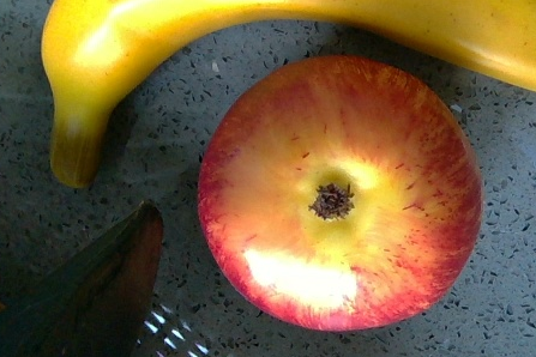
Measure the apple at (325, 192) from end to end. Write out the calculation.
Real span ≈ 6.6 cm
Edge pixels: (198, 192), (481, 192)
Span in pixels = 481 - 198 = 283 px
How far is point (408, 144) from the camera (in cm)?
10.1
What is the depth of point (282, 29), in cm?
17.0
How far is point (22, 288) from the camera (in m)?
0.183
